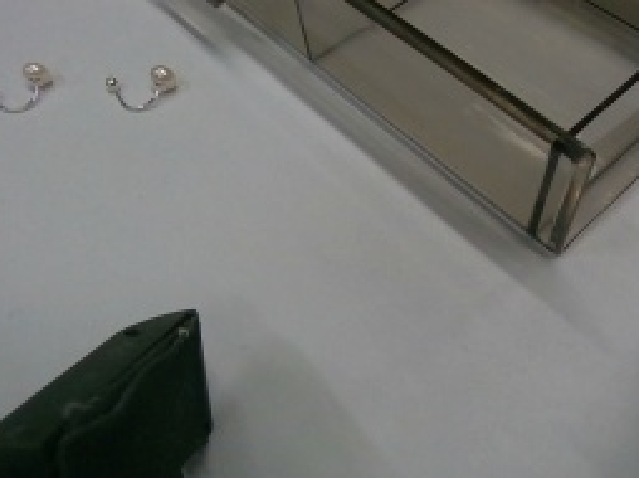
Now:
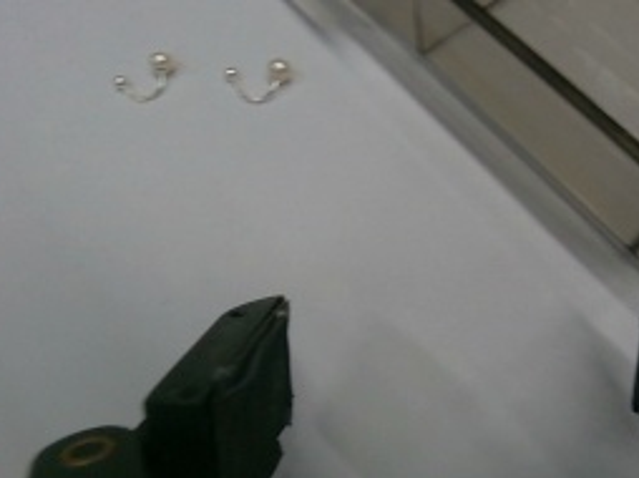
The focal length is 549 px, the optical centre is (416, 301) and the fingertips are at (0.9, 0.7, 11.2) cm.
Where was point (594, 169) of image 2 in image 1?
[486, 155]
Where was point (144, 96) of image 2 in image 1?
[17, 108]
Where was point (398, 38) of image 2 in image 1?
[288, 48]
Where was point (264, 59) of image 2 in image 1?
[146, 68]
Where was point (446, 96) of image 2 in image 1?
[337, 99]
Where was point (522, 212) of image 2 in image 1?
[416, 205]
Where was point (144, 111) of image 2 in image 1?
[17, 123]
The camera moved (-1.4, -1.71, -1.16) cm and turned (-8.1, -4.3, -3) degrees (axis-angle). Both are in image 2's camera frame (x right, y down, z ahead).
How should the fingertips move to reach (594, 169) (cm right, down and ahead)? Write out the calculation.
In image 1: (486, 155)
Lens distortion: small
Corrected for the turn = (486, 155) rotated by (8.1, 4.3, 3) degrees = (543, 71)
Disparity in y = 71 - 169 = -98 px
Pixels from centre = 71 - 301 = -230 px
Depth = (focal length * move down - pixels from centre * move ahead) / disparity = (549 * (-1.71) - (-230) * (-1.16)) / (-98) = (-938.79 - 266.8) / (-98) = -1205.59 / (-98) = 12.3 cm
Right of the camera = (x - centre x) * depth / focal length = (594 - 416) * 12.3 / 549 = 4.0 cm
Down from the camera = (y - centre y) * depth / focal length = (169 - 301) * 12.3 / 549 = -3.0 cm
Offset = (right, down, depth) - fingertips = (4.0, -3.0, 12.3) - (0.9, 0.7, 11.2) = (3.1, -3.7, 1.1) cm
Is that point where the fingertips would close? no
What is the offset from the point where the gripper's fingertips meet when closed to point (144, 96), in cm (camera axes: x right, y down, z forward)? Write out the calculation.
In image 1: (17, 108)
Lens distortion: small
Corrected for the turn = (17, 108) rotated by (8.1, 4.3, 3) degrees = (67, 8)
Disparity in y = 8 - 96 = -88 px
Pixels from centre = 8 - 301 = -293 px
Depth = (focal length * move down - pixels from centre * move ahead) / disparity = (549 * (-1.71) - (-293) * (-1.16)) / (-88) = (-938.79 - 339.88) / (-88) = -1278.67 / (-88) = 14.5 cm
Right of the camera = (x - centre x) * depth / focal length = (144 - 416) * 14.5 / 549 = -7.2 cm
Down from the camera = (y - centre y) * depth / focal length = (96 - 301) * 14.5 / 549 = -5.4 cm
Offset = (right, down, depth) - fingertips = (-7.2, -5.4, 14.5) - (0.9, 0.7, 11.2) = (-8.1, -6.1, 3.3) cm
Is that point where the fingertips would close? no
